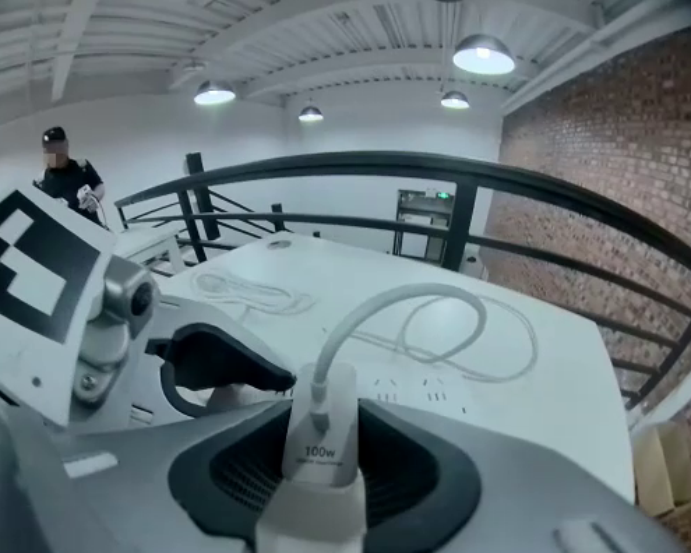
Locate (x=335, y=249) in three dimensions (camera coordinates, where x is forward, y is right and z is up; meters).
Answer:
(0.491, -0.022, 0.064)

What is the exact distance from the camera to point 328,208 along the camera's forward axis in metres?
5.48

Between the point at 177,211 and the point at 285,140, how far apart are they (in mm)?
3559

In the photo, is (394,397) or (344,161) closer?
(394,397)

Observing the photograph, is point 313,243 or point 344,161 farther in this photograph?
point 344,161

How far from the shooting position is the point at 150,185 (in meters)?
2.47

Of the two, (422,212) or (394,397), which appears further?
(422,212)

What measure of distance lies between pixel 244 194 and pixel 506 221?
5.13 m

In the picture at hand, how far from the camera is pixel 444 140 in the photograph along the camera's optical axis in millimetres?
3992

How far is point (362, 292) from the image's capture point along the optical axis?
33.4 centimetres

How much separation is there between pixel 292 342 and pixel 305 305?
0.07m

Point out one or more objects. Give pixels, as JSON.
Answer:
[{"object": "person", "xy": [64, 172]}, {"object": "white charger block", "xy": [316, 440]}]

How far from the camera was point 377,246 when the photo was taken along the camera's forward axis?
5.37 meters

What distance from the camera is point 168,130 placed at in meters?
2.44

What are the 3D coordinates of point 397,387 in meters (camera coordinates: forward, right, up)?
(0.183, 0.051, -0.105)

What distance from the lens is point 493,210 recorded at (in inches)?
157.00

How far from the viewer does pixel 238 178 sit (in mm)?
828

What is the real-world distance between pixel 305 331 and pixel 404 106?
5.41m
